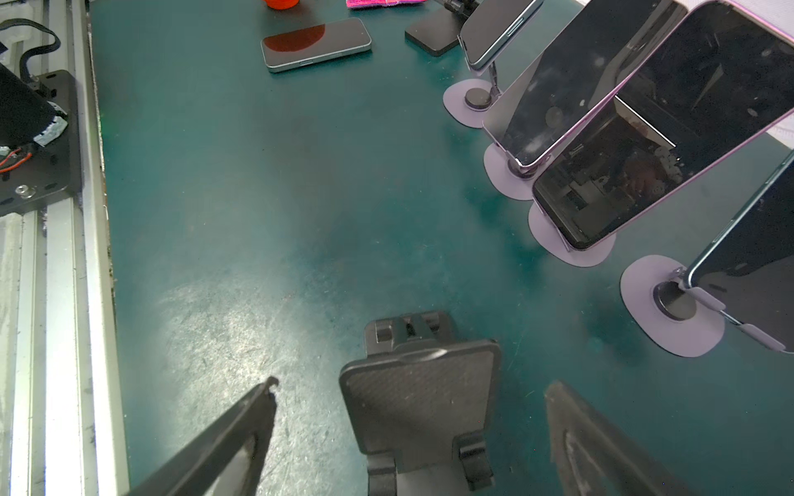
* **L/R of the stand at (679,321) w.r.t. gripper:** right
* **forward gap from the gripper tips along the gripper's axis to the stand at (679,321):** 12.2 centimeters
